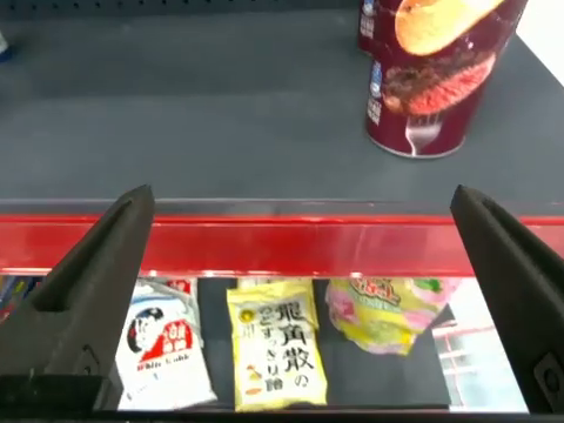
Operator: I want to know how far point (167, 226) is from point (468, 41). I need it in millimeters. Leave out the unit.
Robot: 188
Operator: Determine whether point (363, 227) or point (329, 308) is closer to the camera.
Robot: point (363, 227)
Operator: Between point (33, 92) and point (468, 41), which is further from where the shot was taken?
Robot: point (33, 92)
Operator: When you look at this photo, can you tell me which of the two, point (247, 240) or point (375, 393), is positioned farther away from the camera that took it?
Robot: point (375, 393)
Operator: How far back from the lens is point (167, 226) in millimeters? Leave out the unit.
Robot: 222
